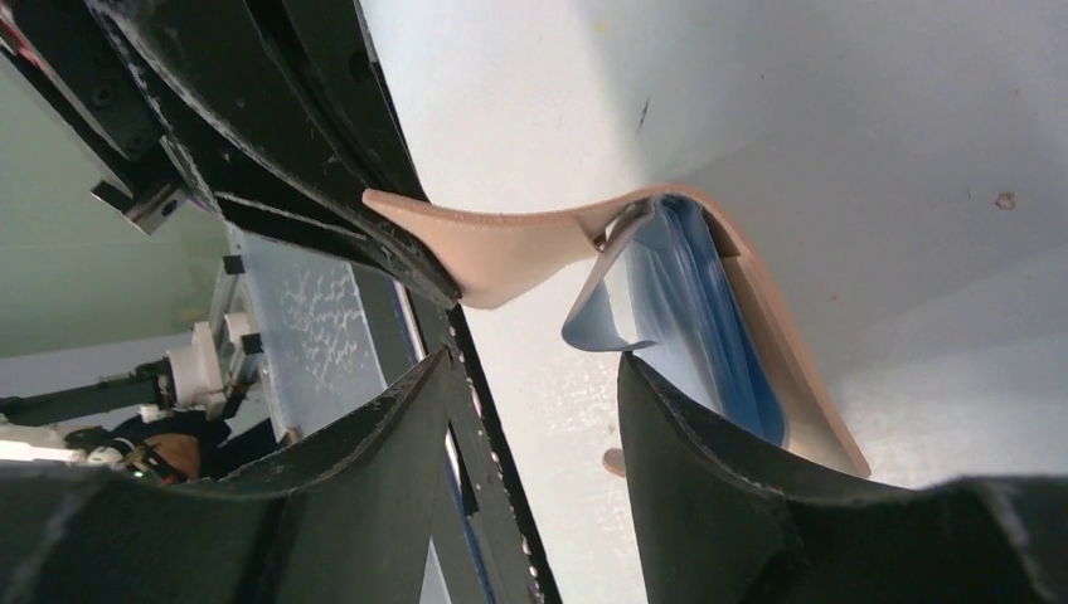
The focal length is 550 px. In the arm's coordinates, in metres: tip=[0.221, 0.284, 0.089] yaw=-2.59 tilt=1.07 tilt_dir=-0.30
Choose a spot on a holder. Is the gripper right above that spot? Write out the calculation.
Holder: pixel (529, 246)
Spot straight below the gripper: (701, 324)
Offset right in the picture ≈ 0.009 m (measured parallel to the ground, though from here the point appears left of the landing spot)
Offset up in the picture ≈ 0.033 m
Picture right, in the arm's axes = (cos(yaw), sin(yaw)) = (cos(-2.59), sin(-2.59)) = (-0.852, -0.524)
Picture up, in the arm's axes = (-sin(yaw), cos(yaw)) = (0.524, -0.852)
Move = offset right * picture right + offset up * picture up = 0.009 * (-0.852, -0.524) + 0.033 * (0.524, -0.852) = (0.010, -0.033) m
New position = tip + move = (0.221, 0.284) + (0.010, -0.033) = (0.231, 0.251) m
Length of the move = sqrt(0.010^2 + (-0.033)^2) = 0.034 m
Lined up (within 0.02 m)? 0.034 >= 0.02, so no
